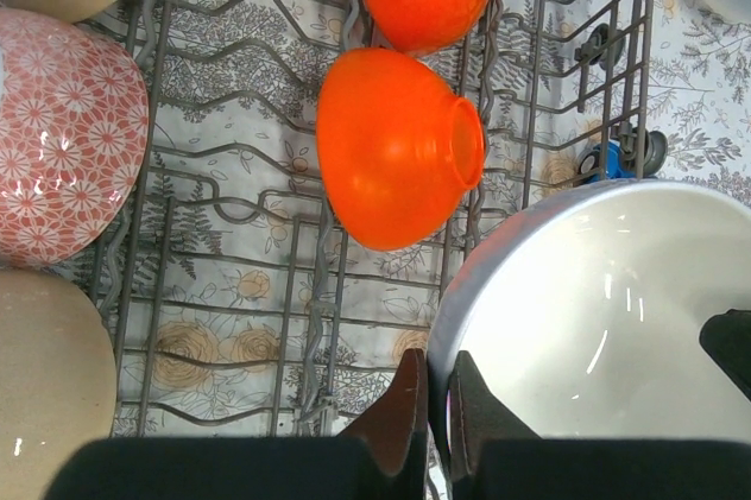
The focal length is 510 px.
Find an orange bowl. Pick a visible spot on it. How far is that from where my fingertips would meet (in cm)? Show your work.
Where the fingertips would meet: pixel (445, 355), depth ≈ 14.9 cm
Orange bowl: pixel (399, 130), depth ≈ 24.8 cm
Ahead = object depth − fingertip depth = 24.8 − 14.9 = 9.9 cm
Right of the fingertips ≈ -2.4 cm
Down from the fingertips ≈ -9.7 cm
Distance = √(ahead² + right² + down²) = √(9.9² + (-2.4)² + (-9.7)²) = 14.1 cm
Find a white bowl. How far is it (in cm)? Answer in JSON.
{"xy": [585, 296], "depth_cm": 18.2}
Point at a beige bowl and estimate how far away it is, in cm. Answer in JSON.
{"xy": [32, 379], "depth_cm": 19.7}
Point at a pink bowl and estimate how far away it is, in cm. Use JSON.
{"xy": [45, 88], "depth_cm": 19.4}
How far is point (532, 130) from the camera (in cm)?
37.6
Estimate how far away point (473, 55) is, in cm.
36.9
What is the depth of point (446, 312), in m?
0.130
